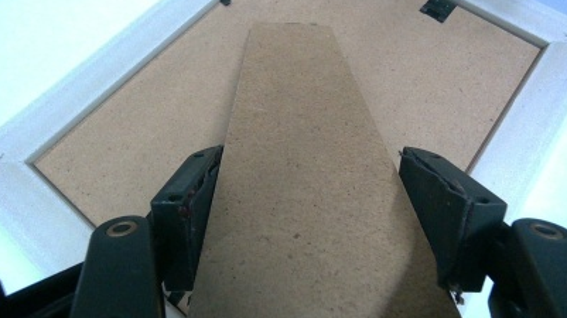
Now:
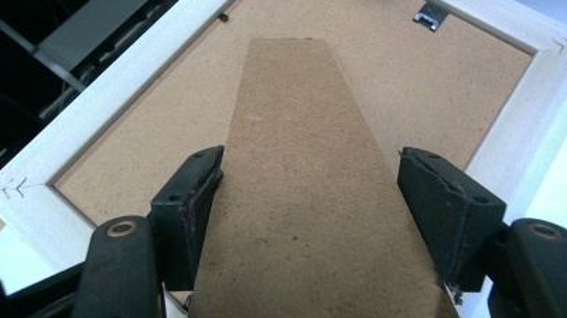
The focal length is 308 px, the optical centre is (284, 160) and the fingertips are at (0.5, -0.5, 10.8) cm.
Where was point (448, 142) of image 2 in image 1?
[458, 131]
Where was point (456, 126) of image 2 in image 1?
[465, 115]
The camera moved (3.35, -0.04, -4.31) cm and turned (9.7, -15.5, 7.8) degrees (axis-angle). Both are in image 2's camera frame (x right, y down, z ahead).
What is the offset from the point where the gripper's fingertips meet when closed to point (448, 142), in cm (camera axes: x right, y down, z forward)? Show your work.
Same point in image 1: (458, 131)
Lens distortion: small
With the camera's turn undone = (458, 131) rotated by (-9.7, 15.5, -7.8) degrees = (585, 148)
Disparity in x = 585 − 448 = 137 px
Pixels from centre = 585 − 284 = 301 px
Depth = (focal length × move right − pixels from centre × move ahead) / disparity = (308 × 3.35 − 301 × (-4.31)) / 137 = (1031.8 − (-1297.31)) / 137 = 2329.11 / 137 = 17.0 cm
Right of the camera = (x − centre x) × depth / focal length = (448 − 284) × 17.0 / 308 = 9.1 cm
Down from the camera = (y − centre y) × depth / focal length = (142 − 160) × 17.0 / 308 = -1.0 cm
Offset = (right, down, depth) − fingertips = (9.1, -1.0, 17.0) − (0.5, -0.5, 10.8) = (8.6, -0.5, 6.2) cm
Between the fingers? no
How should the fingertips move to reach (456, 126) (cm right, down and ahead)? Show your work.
Same point in image 1: (465, 115)
Lens distortion: small
With the camera's turn undone = (465, 115) rotated by (-9.7, 15.5, -7.8) degrees = (590, 128)
Disparity in x = 590 − 456 = 134 px
Pixels from centre = 590 − 284 = 306 px
Depth = (focal length × move right − pixels from centre × move ahead) / disparity = (308 × 3.35 − 306 × (-4.31)) / 134 = (1031.8 − (-1318.86)) / 134 = 2350.66 / 134 = 17.5 cm
Right of the camera = (x − centre x) × depth / focal length = (456 − 284) × 17.5 / 308 = 9.8 cm
Down from the camera = (y − centre y) × depth / focal length = (126 − 160) × 17.5 / 308 = -1.9 cm
Offset = (right, down, depth) − fingertips = (9.8, -1.9, 17.5) − (0.5, -0.5, 10.8) = (9.3, -1.4, 6.7) cm
Between the fingers? no
